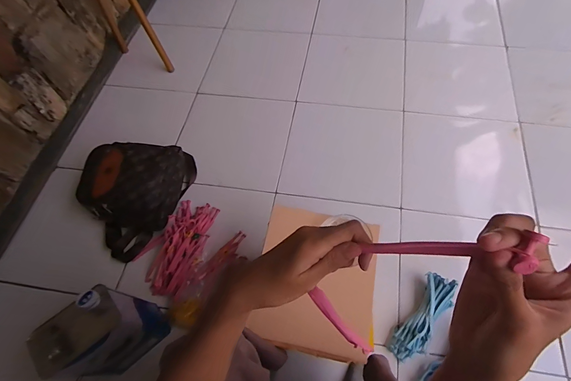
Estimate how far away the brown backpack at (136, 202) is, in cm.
92.5
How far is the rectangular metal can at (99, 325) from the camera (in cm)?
71.2
